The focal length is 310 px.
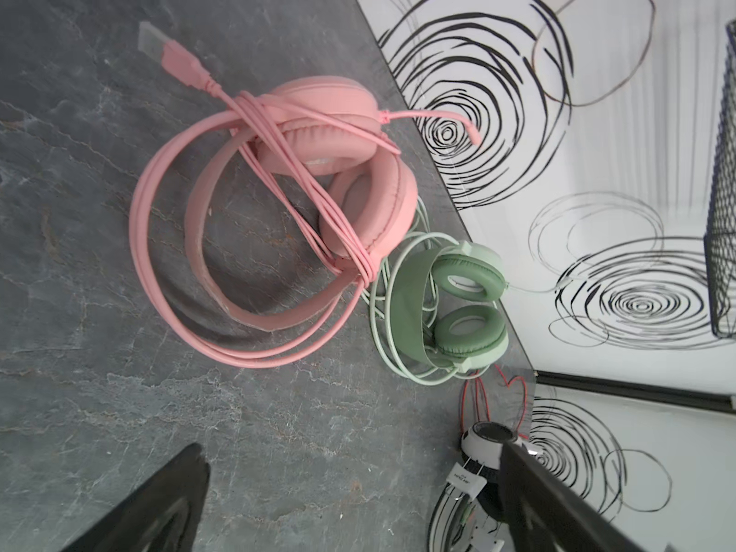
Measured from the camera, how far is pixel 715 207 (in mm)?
424

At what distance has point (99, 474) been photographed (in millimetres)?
174

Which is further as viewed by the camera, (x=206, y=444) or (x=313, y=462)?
(x=313, y=462)

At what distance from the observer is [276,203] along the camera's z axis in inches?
10.96

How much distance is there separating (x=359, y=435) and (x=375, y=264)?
191mm

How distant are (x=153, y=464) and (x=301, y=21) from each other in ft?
1.257

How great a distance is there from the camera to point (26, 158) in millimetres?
160

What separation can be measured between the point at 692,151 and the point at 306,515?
2.008 feet

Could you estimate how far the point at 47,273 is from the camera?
0.163m

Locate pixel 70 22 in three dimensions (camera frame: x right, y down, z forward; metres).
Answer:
(-0.177, -0.141, 0.178)

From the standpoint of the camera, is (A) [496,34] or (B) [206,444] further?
(A) [496,34]

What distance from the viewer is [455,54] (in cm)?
43.2

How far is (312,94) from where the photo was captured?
206 millimetres

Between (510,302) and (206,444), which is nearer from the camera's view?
(206,444)

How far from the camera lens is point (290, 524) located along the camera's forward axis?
0.271 m

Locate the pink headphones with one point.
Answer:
(298, 191)

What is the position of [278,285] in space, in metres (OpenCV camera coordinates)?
(-0.082, 0.009, 0.276)

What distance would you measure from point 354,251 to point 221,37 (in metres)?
0.196
